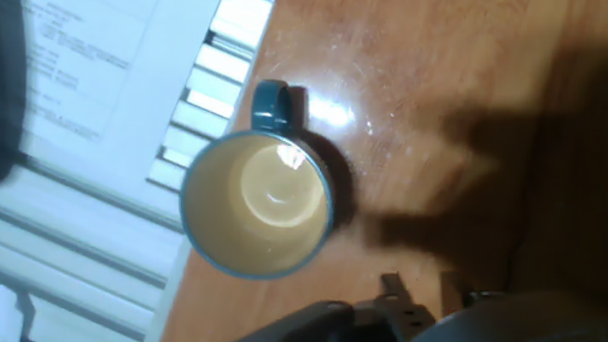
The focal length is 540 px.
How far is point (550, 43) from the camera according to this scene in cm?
36.5

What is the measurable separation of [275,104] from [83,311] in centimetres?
23.7

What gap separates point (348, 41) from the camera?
1.252 feet

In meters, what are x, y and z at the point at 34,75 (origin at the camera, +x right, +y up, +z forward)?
(-0.199, 0.071, 0.414)

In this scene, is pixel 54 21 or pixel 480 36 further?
pixel 54 21

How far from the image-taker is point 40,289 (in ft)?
1.410

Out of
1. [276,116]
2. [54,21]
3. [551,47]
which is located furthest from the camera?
[54,21]

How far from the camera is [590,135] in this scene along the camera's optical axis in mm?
367

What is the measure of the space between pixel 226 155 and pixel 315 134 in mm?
77

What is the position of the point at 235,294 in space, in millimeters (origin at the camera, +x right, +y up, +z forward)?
(-50, -92, 409)

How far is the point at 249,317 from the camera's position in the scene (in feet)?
1.343

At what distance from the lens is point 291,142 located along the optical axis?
12.29 inches

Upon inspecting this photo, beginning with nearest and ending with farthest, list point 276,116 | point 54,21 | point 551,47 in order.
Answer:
point 276,116 → point 551,47 → point 54,21

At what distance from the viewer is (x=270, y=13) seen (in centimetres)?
38.7

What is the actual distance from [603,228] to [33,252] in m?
0.418

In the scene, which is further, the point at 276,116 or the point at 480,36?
the point at 480,36

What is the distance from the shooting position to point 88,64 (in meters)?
0.408

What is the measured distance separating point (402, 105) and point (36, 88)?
270mm

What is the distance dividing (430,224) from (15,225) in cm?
31.2

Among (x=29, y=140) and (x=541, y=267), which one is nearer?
(x=541, y=267)

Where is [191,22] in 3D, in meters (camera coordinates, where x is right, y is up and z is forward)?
(-0.081, 0.107, 0.395)

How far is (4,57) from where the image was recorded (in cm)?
41.5

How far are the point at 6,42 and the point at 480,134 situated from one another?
0.352 metres
